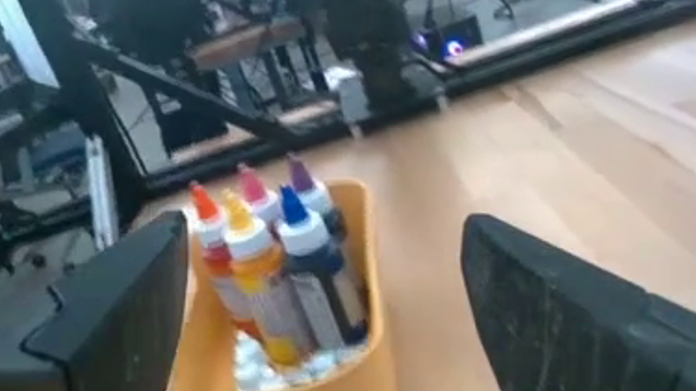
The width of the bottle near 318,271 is 3.6 centimeters.
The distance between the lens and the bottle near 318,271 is 35.0 centimeters.
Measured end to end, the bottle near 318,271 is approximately 10.3 centimeters.
